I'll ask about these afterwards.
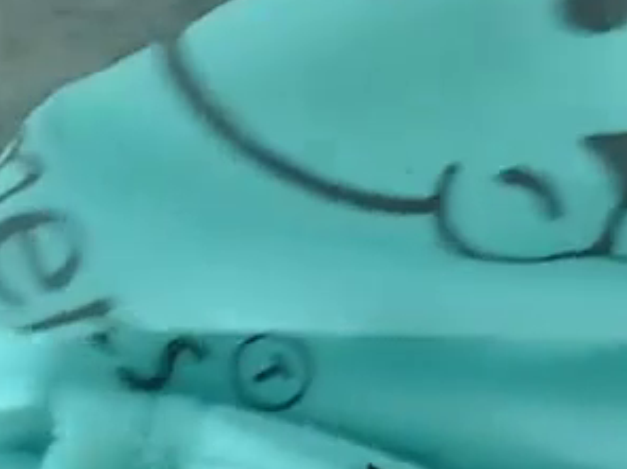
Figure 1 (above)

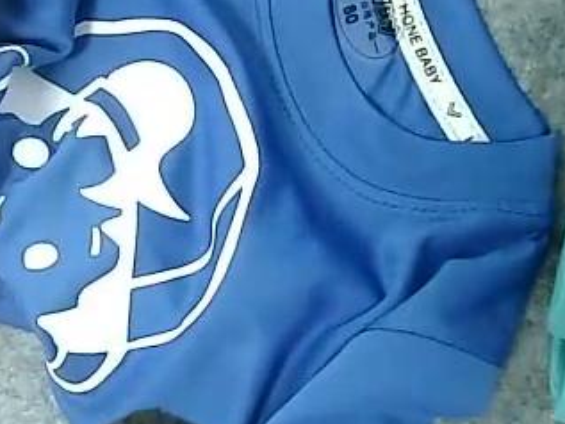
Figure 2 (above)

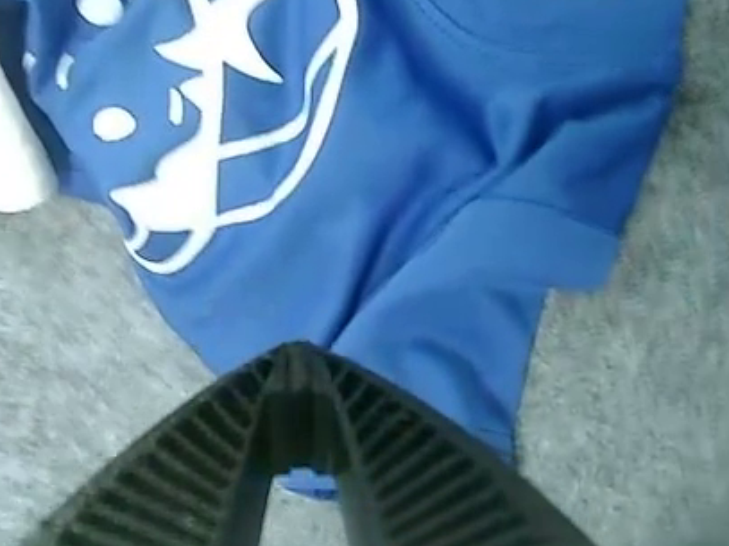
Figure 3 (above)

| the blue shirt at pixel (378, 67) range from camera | 9 inches. |
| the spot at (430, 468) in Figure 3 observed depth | 4 inches. |
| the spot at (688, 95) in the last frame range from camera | 9 inches. |
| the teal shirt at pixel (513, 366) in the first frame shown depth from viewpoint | 5 inches. |
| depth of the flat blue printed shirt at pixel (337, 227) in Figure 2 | 10 inches. |
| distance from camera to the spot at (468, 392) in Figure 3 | 10 inches. |
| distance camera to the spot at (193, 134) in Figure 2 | 10 inches. |
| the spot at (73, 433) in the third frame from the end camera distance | 5 inches. |
